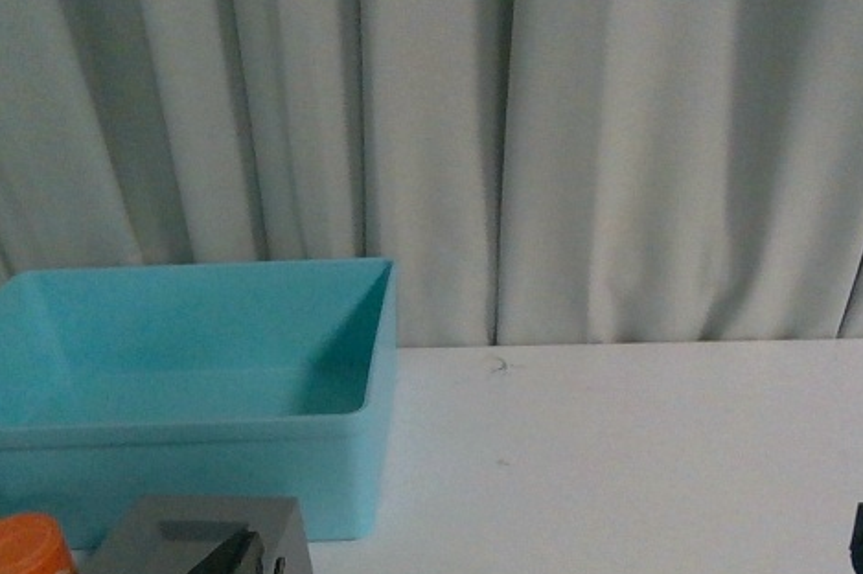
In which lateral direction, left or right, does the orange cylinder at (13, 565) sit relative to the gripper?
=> Left.
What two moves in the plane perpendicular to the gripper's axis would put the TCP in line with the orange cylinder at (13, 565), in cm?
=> Left by 23.0 centimetres and down by 18.9 centimetres.
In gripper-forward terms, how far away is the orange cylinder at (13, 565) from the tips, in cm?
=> 18.1 centimetres.
